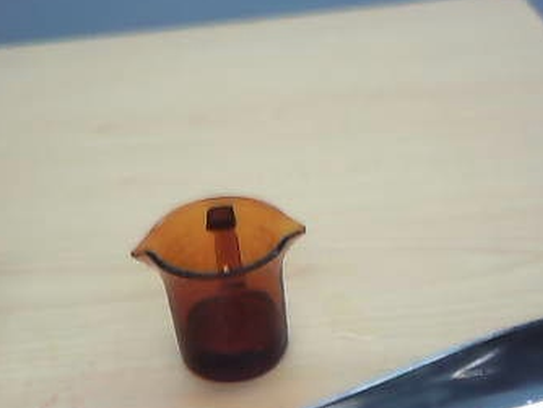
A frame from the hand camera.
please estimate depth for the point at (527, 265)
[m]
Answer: It's 0.361 m away.
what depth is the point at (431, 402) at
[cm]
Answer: 26.3 cm.
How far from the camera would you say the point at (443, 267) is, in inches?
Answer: 14.4 in from the camera.
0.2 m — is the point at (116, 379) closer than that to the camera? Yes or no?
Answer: No
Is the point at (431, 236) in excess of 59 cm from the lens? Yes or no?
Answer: No
